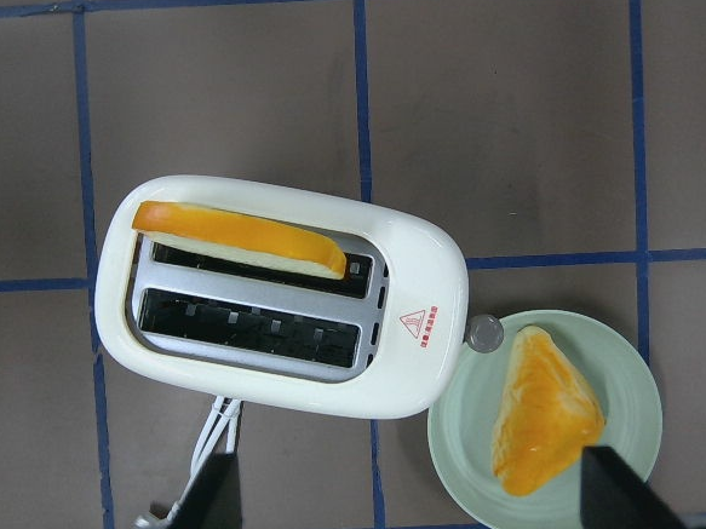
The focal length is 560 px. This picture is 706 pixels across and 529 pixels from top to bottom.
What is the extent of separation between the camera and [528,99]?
19.00 inches

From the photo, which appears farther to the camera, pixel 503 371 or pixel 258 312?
pixel 503 371

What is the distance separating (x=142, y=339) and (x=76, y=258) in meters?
0.21

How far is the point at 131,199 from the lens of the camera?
0.34 m

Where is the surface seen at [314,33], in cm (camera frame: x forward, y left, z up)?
(48.5, 3.3, 20.0)

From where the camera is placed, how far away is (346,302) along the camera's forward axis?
33.5cm

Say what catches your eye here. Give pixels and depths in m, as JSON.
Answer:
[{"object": "small grey knob", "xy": [483, 332], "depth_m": 0.350}]

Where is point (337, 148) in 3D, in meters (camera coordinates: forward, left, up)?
(0.490, 0.014, 0.101)

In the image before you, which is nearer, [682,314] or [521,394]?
[521,394]

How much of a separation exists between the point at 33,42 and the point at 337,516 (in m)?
0.50

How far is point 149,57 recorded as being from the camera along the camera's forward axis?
490 mm

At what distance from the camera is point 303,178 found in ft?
1.62

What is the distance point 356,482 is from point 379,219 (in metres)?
0.28

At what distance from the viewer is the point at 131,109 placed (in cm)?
49.3

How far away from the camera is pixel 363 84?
0.49 m

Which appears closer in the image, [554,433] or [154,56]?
[554,433]

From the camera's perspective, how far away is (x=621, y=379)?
0.48 metres

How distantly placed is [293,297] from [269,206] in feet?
0.18
